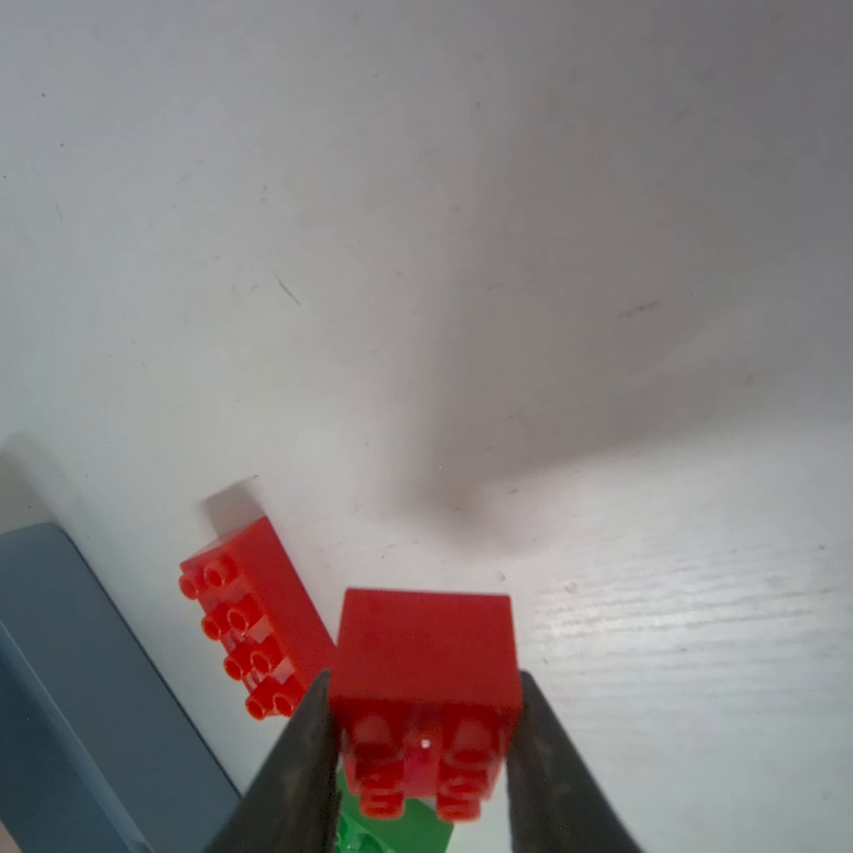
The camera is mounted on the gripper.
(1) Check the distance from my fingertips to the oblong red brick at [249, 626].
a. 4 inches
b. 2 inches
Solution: a. 4 inches
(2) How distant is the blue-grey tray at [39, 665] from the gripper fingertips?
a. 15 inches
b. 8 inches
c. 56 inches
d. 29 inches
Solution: b. 8 inches
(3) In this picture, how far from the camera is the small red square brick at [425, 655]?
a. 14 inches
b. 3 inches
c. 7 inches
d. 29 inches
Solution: b. 3 inches
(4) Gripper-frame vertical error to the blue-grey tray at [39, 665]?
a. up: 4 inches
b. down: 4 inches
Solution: b. down: 4 inches
